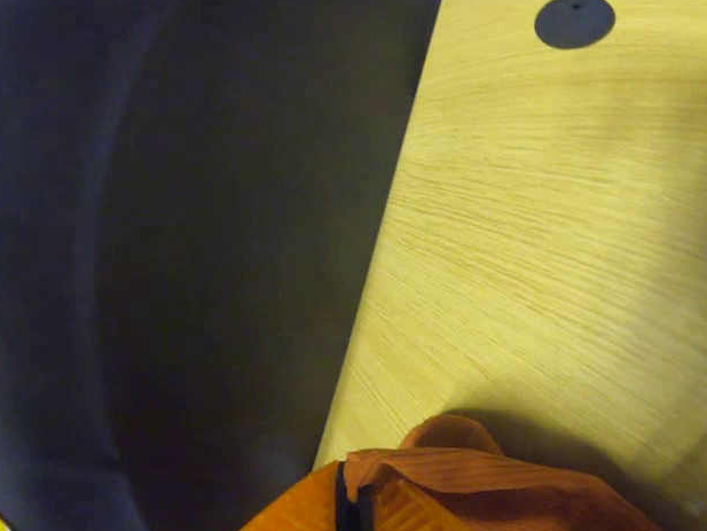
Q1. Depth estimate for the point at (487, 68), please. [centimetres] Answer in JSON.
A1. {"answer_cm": 19.5}

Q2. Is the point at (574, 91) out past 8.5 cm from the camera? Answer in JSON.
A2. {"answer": true}

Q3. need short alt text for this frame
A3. Orange gripper and cloth beside a wood-grain surface

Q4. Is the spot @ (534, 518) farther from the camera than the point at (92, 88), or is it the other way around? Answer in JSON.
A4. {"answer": "point at (92, 88)"}

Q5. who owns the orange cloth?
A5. Can't tell from the photo who owns it.

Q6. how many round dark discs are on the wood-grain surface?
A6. There is one, near the top edge of the photo.

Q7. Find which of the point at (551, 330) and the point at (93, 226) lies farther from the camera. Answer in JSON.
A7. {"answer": "point at (93, 226)"}

